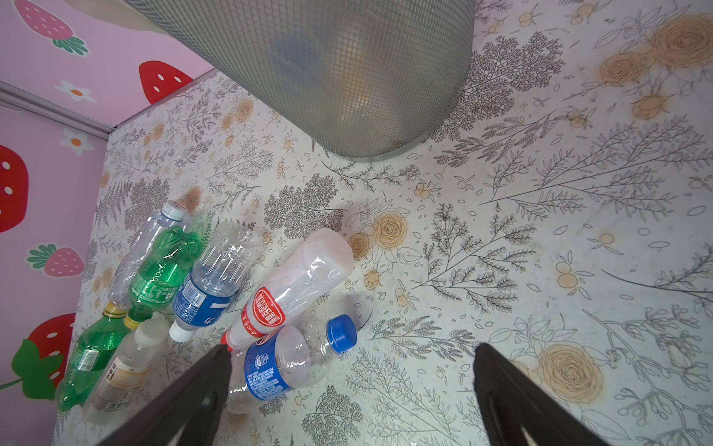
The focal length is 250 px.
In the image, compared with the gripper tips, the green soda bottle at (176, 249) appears higher.
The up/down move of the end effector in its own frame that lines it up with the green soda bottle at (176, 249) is 11.9 centimetres down.
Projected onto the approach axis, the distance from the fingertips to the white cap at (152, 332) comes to 20.1 centimetres.
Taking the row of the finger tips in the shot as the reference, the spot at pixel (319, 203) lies above it.
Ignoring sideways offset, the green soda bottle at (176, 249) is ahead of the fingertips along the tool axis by 25.1 centimetres.
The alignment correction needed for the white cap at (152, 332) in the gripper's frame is 29.5 centimetres to the left and 22.2 centimetres down.
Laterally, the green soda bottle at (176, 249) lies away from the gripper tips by 25.6 centimetres to the left.
